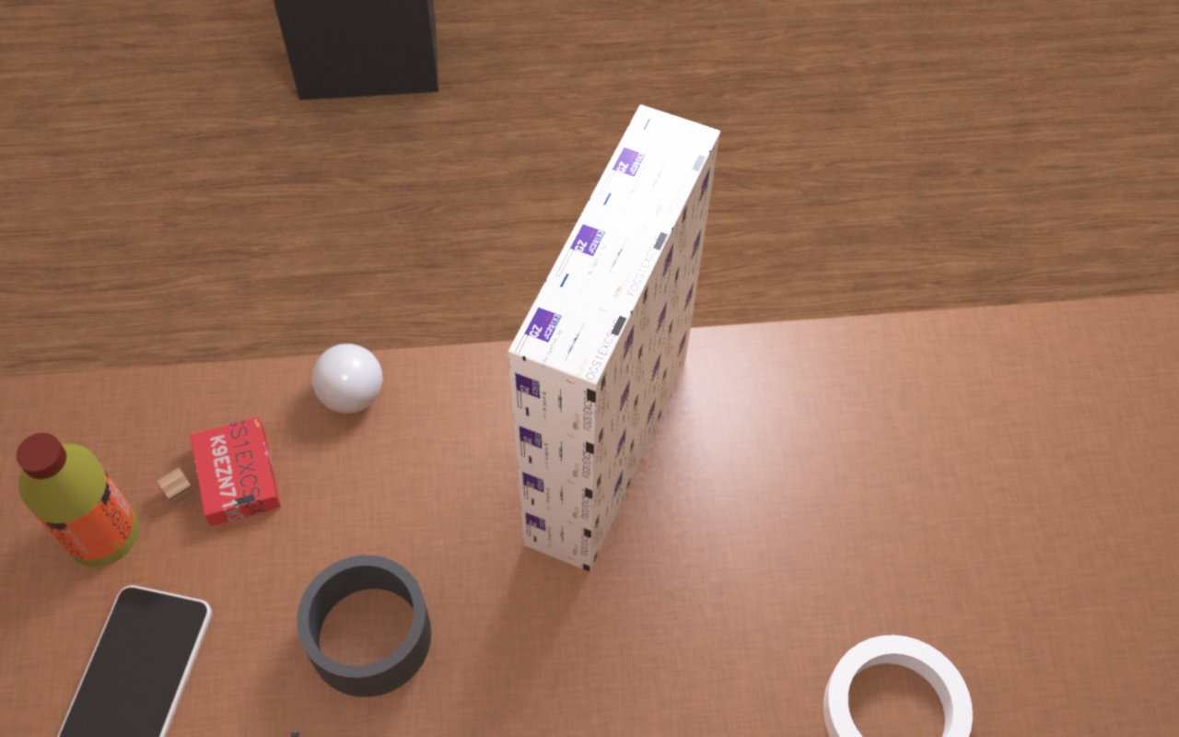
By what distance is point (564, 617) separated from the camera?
0.985 m

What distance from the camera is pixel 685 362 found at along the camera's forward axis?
1.102 metres

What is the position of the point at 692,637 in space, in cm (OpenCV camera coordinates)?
(7.8, 20.4, 97.8)

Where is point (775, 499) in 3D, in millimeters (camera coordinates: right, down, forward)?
(149, 106, 1037)

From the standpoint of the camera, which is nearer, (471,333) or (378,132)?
(471,333)

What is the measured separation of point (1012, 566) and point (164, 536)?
0.666 meters

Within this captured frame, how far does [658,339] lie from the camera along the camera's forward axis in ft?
3.000

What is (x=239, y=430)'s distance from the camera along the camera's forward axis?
1038 mm

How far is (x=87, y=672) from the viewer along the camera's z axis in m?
0.950

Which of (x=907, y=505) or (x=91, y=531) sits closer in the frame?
(x=91, y=531)

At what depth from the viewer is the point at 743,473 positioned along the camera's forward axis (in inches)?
41.30

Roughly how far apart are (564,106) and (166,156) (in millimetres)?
729

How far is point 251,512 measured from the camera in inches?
40.15

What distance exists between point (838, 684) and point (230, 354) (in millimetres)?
1437

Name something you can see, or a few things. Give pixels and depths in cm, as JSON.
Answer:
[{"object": "ball", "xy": [347, 378], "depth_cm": 102.9}]

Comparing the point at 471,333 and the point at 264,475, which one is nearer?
the point at 264,475

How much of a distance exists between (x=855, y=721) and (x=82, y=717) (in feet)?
1.844

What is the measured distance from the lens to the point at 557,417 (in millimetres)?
807
